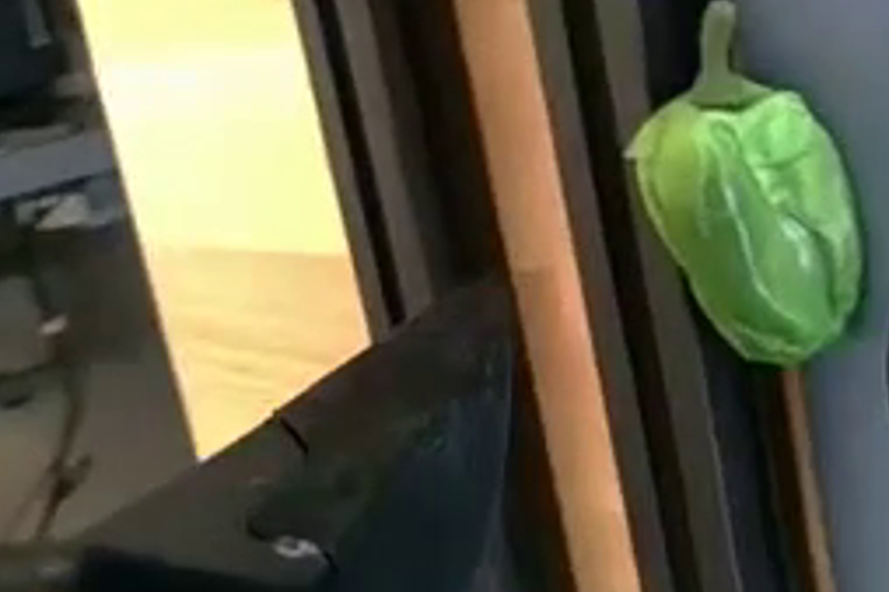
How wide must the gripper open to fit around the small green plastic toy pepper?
Somewhere near 2.4 centimeters.
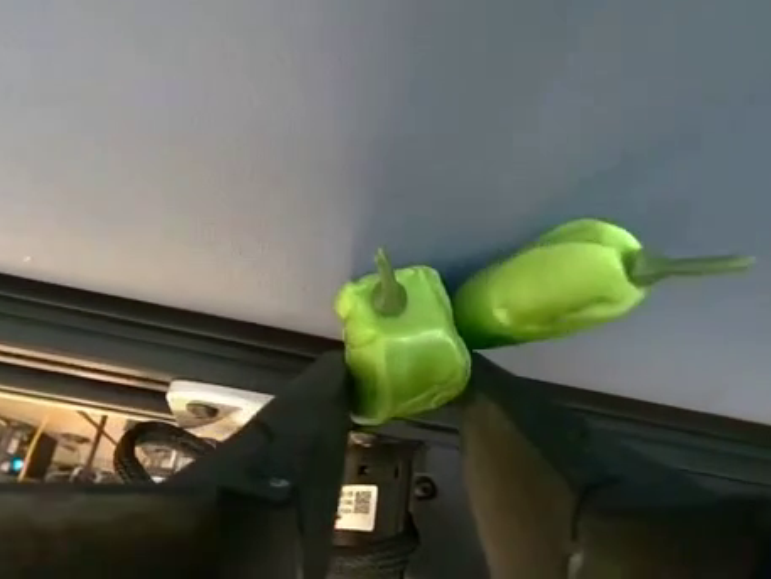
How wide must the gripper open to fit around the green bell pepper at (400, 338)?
Somewhere near 2.0 centimeters.
